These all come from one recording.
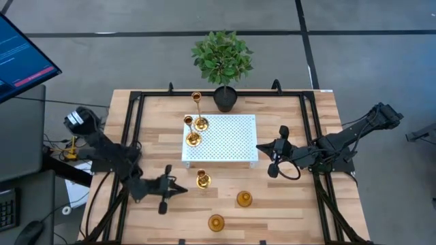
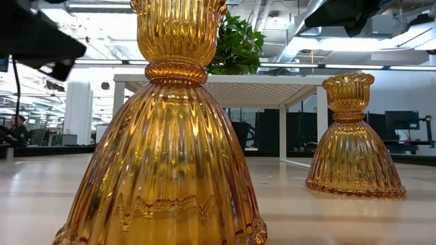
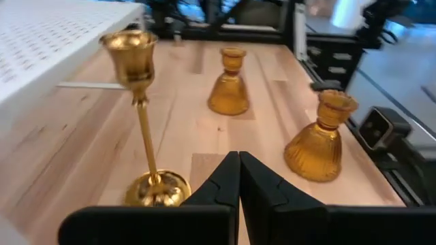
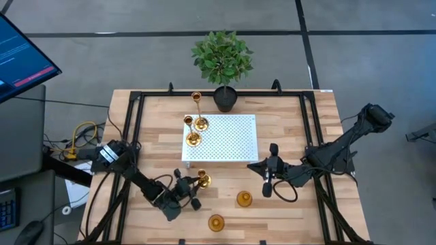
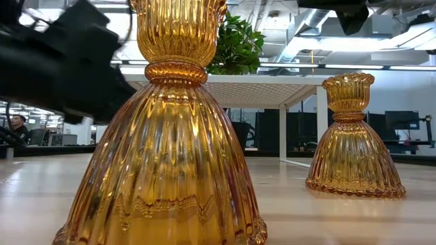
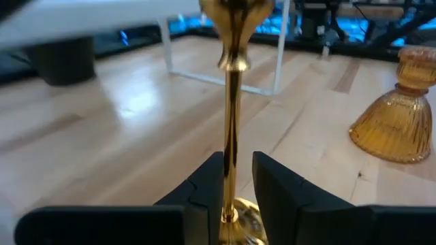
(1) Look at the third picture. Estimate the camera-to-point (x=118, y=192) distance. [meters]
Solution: 0.25
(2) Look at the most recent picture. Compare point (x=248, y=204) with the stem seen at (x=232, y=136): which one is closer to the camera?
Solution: stem seen at (x=232, y=136)
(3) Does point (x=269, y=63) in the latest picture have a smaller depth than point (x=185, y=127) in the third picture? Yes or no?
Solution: No
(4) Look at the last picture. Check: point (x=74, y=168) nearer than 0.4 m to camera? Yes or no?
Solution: Yes
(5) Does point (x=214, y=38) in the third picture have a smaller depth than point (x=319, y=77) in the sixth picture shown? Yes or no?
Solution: No
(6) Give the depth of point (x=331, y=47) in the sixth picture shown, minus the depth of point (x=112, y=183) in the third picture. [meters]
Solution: 0.30
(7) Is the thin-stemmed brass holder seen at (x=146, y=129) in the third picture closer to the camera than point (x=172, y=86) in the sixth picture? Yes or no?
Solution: Yes
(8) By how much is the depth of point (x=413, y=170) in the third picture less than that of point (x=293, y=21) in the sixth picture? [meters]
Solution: 0.29
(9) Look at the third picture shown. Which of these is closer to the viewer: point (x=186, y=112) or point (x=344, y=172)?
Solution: point (x=344, y=172)
